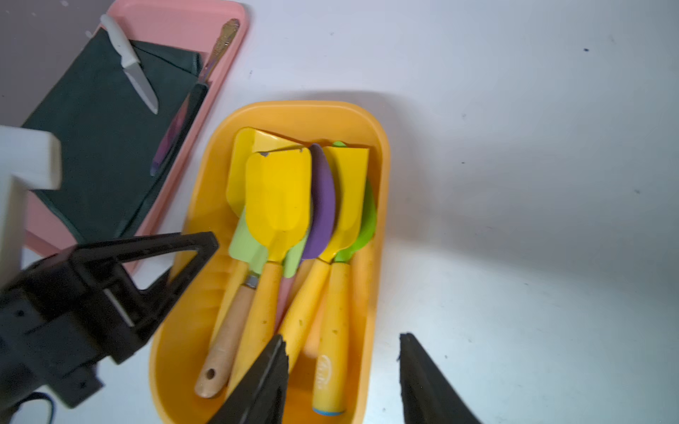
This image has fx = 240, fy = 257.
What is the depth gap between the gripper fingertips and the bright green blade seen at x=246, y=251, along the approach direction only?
About 11.4 centimeters.
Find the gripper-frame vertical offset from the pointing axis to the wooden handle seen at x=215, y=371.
Down: 10.3 centimeters.
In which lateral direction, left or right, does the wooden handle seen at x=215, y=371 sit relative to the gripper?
Left.
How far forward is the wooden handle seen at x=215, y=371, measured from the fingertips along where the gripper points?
About 5.2 centimeters.
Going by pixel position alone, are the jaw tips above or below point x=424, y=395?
Above.
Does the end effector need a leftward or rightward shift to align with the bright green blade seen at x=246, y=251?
Left.
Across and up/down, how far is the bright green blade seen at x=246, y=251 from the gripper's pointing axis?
Left: 8.5 centimeters, then down: 3.9 centimeters.
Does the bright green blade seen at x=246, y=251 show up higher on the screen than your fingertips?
Yes.
